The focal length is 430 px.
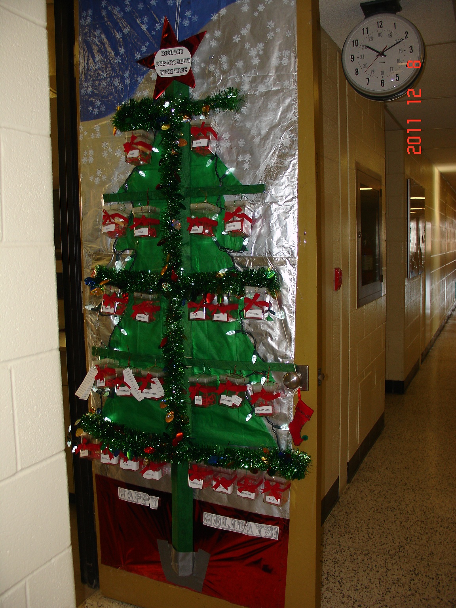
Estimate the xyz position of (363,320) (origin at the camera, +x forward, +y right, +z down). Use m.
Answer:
(3.12, 0.98, 0.12)

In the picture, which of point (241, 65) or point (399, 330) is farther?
point (399, 330)

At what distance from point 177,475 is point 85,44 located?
1.90 m

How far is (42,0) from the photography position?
3.03 ft

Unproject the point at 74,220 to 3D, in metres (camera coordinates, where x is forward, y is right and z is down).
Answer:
(1.97, -0.70, -0.38)

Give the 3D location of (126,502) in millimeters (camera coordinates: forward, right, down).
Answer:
(1970, -460, 902)

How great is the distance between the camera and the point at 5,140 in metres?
0.86

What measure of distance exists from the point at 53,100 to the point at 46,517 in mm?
2212

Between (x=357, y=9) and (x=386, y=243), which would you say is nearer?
(x=357, y=9)

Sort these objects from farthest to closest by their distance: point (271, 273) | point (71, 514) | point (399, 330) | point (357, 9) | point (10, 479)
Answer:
1. point (399, 330)
2. point (71, 514)
3. point (357, 9)
4. point (271, 273)
5. point (10, 479)

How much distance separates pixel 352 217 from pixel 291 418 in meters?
1.68

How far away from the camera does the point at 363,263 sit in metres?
3.09

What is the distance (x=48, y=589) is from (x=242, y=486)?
2.71 feet

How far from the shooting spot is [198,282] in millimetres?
1680

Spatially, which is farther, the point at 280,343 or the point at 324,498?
the point at 324,498

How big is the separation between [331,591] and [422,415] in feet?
8.15

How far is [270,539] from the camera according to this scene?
1.71 metres

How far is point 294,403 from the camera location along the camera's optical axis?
5.41ft

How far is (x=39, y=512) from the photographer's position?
0.93 m

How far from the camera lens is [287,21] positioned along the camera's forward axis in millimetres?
1582

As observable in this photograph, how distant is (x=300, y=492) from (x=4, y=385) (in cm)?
121

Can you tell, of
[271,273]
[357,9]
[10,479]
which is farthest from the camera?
[357,9]

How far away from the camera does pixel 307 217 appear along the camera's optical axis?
62.8 inches
